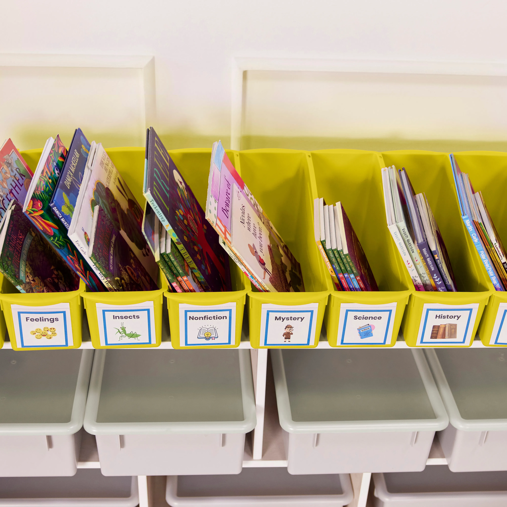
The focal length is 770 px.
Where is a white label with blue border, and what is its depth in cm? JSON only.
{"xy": [446, 325], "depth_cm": 113.0}
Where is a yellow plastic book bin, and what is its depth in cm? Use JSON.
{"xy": [213, 300], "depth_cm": 108.3}
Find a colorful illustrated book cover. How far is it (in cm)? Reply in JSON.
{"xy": [184, 218], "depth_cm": 114.9}
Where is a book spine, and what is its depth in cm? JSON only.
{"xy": [482, 253], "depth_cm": 112.4}
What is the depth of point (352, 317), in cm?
111.5
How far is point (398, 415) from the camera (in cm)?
126.9
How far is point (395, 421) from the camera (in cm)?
124.0
